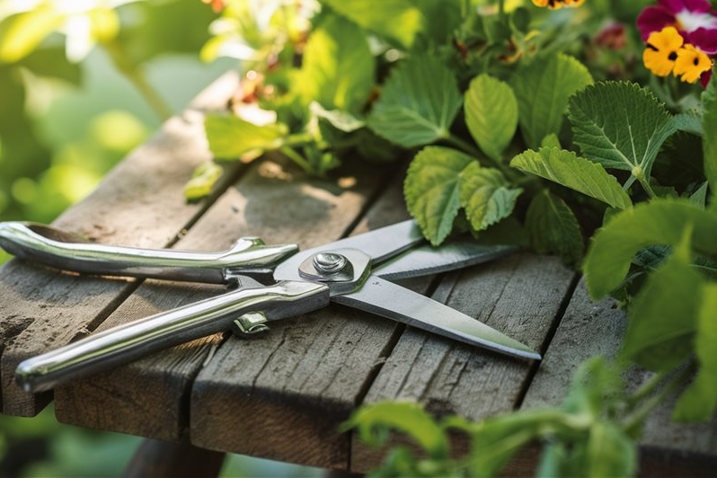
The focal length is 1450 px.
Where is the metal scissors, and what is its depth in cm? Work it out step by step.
Position in the image: (255, 290)
Edges: (5, 250), (516, 250)
Apparent span = 516 - 5 = 511 px
Physical span ≈ 19.7 cm
Depth = focal length · physical span / apparent span = 1450 · 19.7 / 511 = 55.9 cm
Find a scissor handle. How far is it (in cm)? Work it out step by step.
Position in the image: (169, 331)
Edges: (14, 377), (325, 287)
Apparent span = √((325 - 14)² + (377 - 287)²) = 324 px
Physical span ≈ 11.6 cm
Depth = focal length · physical span / apparent span = 1450 · 11.6 / 324 = 51.9 cm
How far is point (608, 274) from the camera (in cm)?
48.3
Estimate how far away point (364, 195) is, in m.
0.652
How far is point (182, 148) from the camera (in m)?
0.701
